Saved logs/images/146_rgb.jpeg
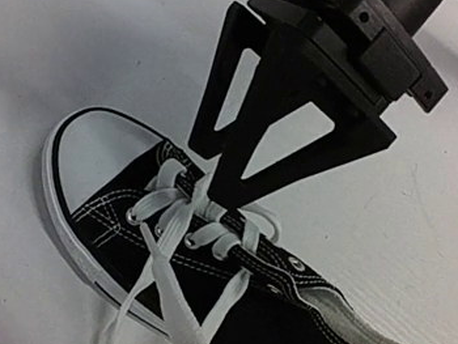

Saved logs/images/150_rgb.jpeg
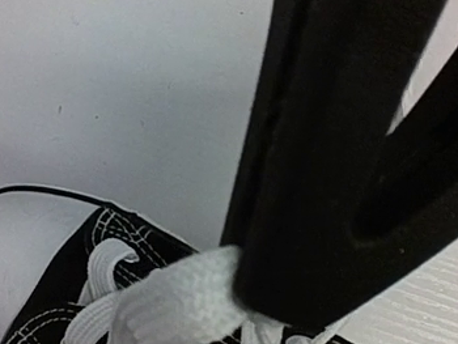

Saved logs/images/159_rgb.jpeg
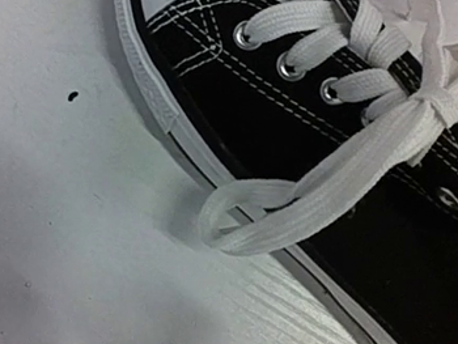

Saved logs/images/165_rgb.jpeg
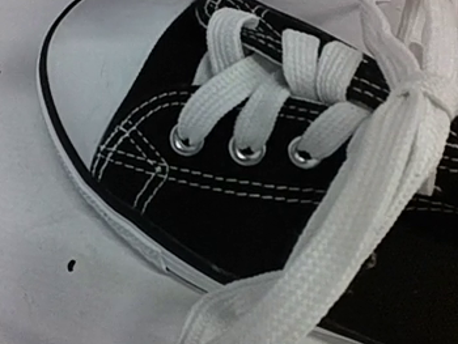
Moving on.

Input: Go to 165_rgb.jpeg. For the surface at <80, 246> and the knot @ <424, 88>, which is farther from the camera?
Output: The surface at <80, 246> is farther.
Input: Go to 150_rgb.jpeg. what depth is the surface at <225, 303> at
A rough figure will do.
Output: Around 2 in.
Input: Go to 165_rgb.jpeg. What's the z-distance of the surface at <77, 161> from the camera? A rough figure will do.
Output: About 5 in from the camera.
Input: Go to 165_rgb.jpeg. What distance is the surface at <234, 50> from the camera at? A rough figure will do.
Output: Approximately 4 in.
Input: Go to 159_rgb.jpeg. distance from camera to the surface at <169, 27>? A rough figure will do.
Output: The camera is 5 in from the surface at <169, 27>.
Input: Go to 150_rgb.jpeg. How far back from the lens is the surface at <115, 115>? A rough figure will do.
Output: Around 9 in.
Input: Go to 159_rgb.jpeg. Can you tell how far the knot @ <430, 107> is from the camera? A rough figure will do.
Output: 4 in.
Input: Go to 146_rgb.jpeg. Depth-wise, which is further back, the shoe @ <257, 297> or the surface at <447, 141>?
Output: I'd go with the surface at <447, 141>.
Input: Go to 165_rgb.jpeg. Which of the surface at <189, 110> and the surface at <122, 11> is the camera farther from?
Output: Probably the surface at <122, 11>.
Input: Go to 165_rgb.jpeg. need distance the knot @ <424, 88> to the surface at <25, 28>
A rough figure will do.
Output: ~8 in
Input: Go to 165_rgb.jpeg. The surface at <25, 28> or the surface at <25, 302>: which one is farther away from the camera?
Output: The surface at <25, 28> is farther.
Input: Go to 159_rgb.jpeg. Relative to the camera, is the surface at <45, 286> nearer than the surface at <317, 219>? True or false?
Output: false
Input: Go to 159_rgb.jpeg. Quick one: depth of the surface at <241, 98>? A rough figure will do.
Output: About 5 in.
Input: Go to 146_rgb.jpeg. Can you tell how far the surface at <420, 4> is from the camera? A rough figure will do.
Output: It's 7 in away.
